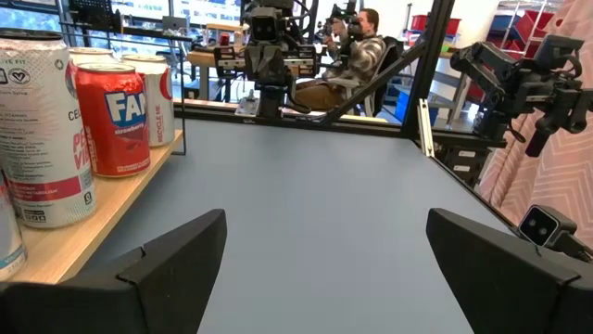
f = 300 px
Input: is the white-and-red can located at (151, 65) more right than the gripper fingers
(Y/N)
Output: N.
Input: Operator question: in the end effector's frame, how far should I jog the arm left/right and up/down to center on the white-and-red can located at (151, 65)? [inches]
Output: The sideways and vertical offset from the gripper's axis to the white-and-red can located at (151, 65) is 8.5 inches to the left and 2.0 inches up.
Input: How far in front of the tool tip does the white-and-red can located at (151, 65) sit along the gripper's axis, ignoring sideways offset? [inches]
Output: To be level with the white-and-red can located at (151, 65), the gripper must still advance 13.4 inches.
